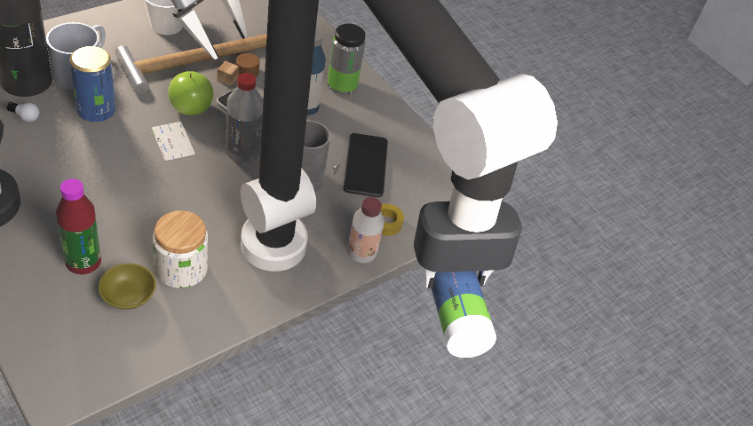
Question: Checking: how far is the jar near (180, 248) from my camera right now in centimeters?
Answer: 129 centimetres from the camera.

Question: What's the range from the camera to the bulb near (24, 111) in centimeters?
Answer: I'd say 152 centimetres.

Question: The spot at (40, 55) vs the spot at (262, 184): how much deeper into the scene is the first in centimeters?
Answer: The gap is 24 centimetres.

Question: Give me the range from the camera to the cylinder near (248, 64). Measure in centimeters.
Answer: Roughly 168 centimetres from the viewpoint.

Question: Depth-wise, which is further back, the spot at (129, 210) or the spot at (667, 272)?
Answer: Farther: the spot at (667, 272)

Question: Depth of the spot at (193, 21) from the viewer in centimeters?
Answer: Estimated at 116 centimetres.

